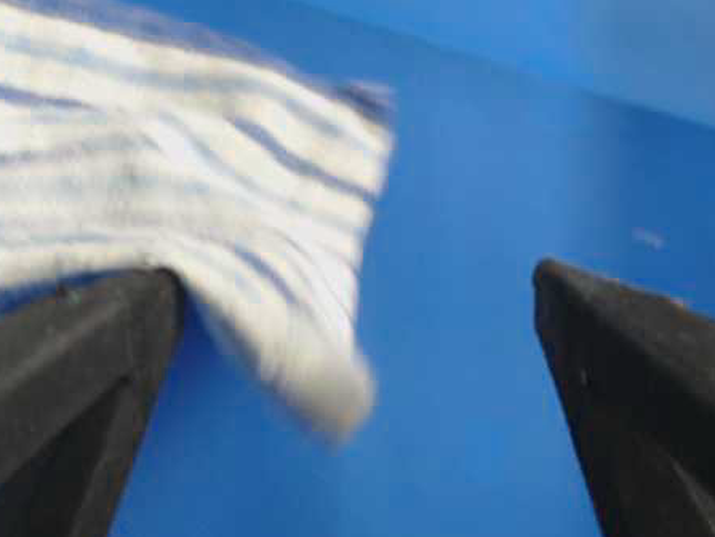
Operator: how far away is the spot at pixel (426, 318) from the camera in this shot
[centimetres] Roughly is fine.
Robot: 26 centimetres
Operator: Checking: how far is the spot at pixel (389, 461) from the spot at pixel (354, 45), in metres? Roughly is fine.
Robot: 0.12 metres
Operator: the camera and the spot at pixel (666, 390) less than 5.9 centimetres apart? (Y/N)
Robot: N
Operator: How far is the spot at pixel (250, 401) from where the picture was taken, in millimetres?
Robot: 228 millimetres
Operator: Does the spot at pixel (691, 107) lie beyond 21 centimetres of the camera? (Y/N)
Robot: Y
